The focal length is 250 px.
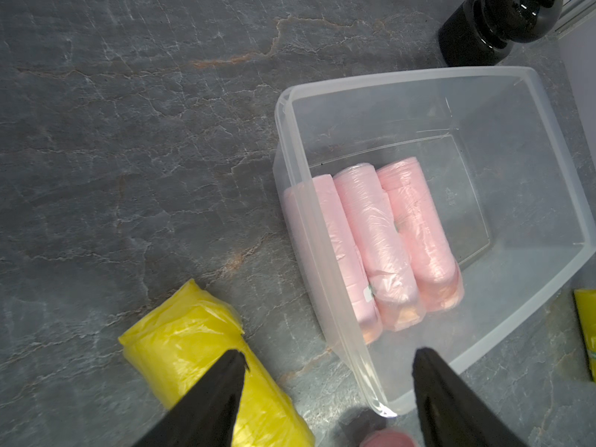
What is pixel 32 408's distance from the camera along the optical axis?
0.560 feet

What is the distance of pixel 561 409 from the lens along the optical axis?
29.8cm

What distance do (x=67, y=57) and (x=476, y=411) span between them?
1.004 ft

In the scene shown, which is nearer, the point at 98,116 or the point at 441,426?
the point at 441,426

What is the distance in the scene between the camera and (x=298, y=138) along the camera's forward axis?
0.470 ft

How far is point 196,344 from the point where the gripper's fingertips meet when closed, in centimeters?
9.6

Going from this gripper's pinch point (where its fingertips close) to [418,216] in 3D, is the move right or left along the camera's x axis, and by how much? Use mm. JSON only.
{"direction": "right", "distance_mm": 99}

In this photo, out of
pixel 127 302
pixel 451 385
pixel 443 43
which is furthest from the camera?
pixel 443 43

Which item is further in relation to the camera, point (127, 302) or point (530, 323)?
point (530, 323)

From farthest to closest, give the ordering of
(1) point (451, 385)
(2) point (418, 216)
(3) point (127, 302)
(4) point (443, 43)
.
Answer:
(4) point (443, 43), (2) point (418, 216), (3) point (127, 302), (1) point (451, 385)

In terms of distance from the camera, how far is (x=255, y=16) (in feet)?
0.847

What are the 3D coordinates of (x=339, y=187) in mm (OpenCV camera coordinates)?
(36, -28, 207)

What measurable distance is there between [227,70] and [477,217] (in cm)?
33.2

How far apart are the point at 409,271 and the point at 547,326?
0.958 feet

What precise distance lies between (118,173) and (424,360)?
0.228 m

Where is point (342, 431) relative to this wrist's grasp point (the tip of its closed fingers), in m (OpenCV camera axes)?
(0.029, 0.120, 0.122)

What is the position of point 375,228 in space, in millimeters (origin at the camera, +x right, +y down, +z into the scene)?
(65, 4, 203)

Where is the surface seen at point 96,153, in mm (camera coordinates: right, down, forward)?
(-146, -48, 201)

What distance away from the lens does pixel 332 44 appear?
0.282 meters

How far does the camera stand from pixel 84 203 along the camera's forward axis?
0.194m

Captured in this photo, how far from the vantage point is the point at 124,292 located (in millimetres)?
192

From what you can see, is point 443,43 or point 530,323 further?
point 443,43

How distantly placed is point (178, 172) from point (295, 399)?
0.199 meters

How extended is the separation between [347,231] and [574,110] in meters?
0.606

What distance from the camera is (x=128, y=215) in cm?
20.0

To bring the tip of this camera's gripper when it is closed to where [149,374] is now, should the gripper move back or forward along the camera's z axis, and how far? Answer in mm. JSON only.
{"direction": "forward", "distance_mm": 60}

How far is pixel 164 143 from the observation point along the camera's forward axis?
0.215m
